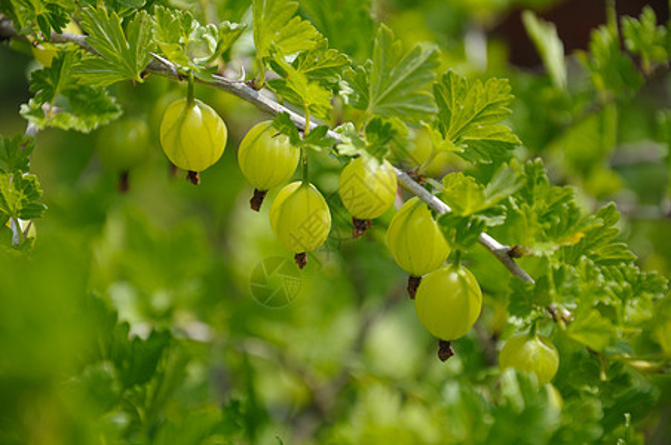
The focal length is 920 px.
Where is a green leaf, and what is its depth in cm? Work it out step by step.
Location: (67, 98)
Edge pixels: (30, 86), (118, 116)
Span in pixels = sqrt((118 - 30)^2 + (116 - 86)^2) = 93 px
Real span ≈ 2.7 cm
Distance = focal length * real span / span in pixels = 920 * 2.7 / 93 = 26.7 cm
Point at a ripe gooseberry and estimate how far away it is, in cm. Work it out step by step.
Location: (416, 242)
Edge pixels: (410, 199), (413, 297)
Span in pixels = sqrt((413 - 410)^2 + (297 - 199)^2) = 98 px
Real span ≈ 2.5 cm
Distance = focal length * real span / span in pixels = 920 * 2.5 / 98 = 23.5 cm
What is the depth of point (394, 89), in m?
0.225
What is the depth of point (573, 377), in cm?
26.2
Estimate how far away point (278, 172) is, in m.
0.239
